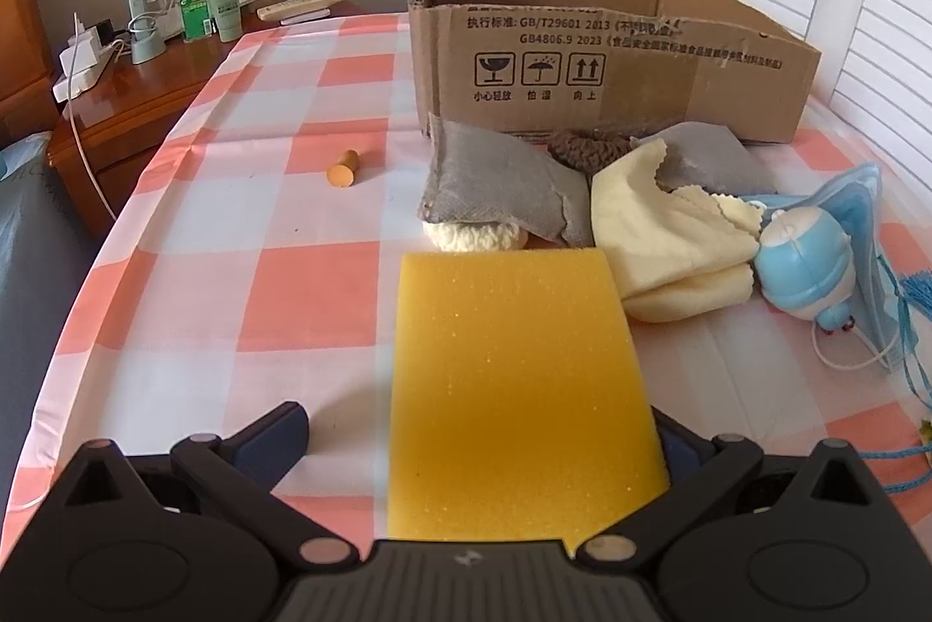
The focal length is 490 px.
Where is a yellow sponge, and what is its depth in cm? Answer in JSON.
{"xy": [522, 424], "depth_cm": 11.0}
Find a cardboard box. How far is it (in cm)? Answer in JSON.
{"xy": [522, 42], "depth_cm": 21.4}
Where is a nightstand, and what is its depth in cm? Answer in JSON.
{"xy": [123, 118], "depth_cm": 43.2}
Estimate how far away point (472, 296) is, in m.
0.137
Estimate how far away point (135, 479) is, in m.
0.065
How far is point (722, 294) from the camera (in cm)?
16.8
